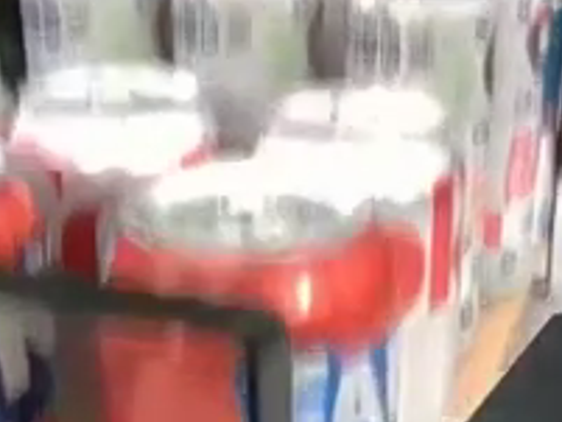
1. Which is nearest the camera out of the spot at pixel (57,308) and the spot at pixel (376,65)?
spot at pixel (57,308)
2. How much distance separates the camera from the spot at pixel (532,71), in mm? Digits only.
385
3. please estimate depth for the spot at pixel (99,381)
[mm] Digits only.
206
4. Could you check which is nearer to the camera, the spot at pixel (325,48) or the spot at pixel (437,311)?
spot at pixel (437,311)
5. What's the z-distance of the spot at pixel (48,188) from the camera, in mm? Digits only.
279
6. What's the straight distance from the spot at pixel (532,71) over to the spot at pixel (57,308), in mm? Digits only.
294
